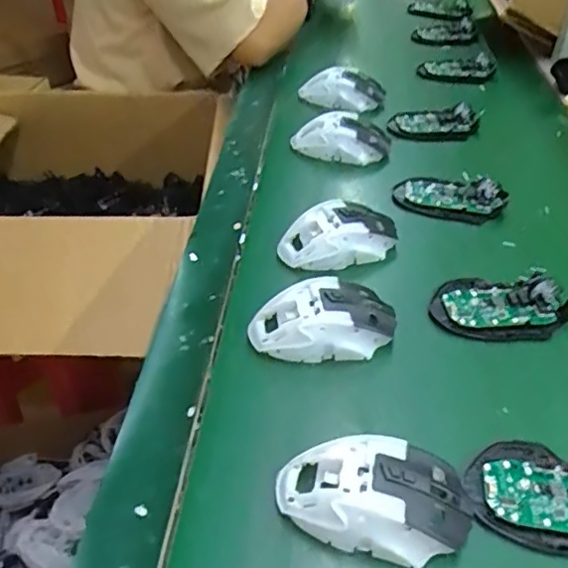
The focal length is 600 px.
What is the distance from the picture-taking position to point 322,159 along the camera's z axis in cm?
69.8

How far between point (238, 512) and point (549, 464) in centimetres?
20.6

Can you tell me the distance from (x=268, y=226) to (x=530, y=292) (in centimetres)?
25.6

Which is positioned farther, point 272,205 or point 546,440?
point 272,205

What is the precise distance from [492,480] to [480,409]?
0.225 feet

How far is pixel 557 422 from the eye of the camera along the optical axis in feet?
1.443

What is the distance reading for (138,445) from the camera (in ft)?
1.340

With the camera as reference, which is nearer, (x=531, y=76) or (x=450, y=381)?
(x=450, y=381)

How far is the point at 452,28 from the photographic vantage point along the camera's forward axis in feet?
3.377

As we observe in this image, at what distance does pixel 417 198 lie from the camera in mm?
639

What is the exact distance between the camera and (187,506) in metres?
0.385

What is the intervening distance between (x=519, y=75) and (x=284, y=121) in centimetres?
40.5

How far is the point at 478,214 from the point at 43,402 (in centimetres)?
93.6

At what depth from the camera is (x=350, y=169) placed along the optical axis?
70.3cm

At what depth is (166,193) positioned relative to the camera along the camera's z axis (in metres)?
1.081

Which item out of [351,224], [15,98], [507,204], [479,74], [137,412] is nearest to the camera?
[137,412]

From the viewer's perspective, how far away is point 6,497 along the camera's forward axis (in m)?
0.821

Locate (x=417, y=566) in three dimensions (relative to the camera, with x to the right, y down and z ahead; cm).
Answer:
(7.8, 16.5, 35.2)

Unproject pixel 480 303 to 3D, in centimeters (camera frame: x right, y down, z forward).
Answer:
(16.7, 1.6, 51.0)

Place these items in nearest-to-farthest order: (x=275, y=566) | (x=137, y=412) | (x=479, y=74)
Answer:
1. (x=275, y=566)
2. (x=137, y=412)
3. (x=479, y=74)

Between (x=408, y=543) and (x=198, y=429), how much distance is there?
6.38 inches

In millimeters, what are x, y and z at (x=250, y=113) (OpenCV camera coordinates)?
(-44, -228, 803)

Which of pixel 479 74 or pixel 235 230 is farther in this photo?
pixel 479 74
